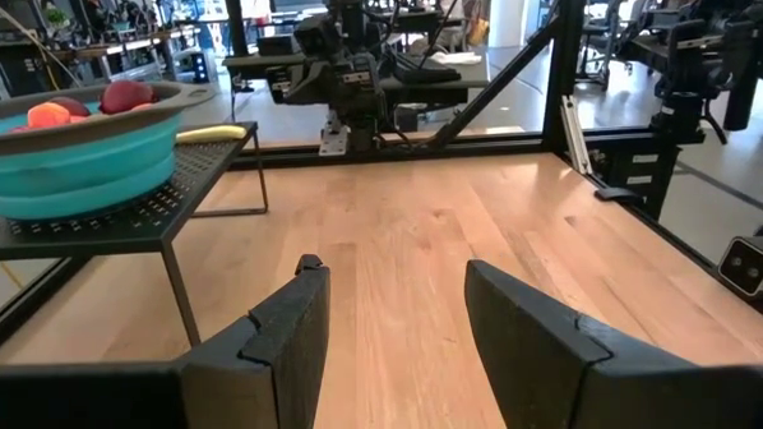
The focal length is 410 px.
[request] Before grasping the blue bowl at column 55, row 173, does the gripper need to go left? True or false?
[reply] True
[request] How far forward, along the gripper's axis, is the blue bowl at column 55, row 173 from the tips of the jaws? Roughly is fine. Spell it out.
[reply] Eighteen centimetres
